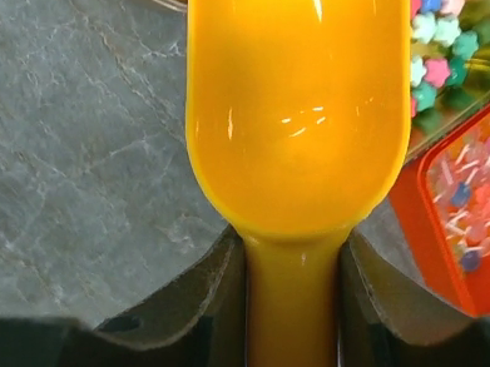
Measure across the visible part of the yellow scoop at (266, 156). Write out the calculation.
Real size ≈ 5.2 cm
Edges: (191, 156), (402, 156)
Size in pixels = 402 - 191 = 211 px
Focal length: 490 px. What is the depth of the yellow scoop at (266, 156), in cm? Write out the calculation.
Depth = focal length × real size / size in pixels = 490 × 5.2 / 211 = 12.1 cm
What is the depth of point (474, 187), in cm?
45.1
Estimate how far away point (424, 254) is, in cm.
42.7
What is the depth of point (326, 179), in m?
0.118
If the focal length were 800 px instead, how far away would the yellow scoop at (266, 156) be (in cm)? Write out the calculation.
Depth = focal length × real size / size in pixels = 800 × 5.2 / 211 = 19.7 cm
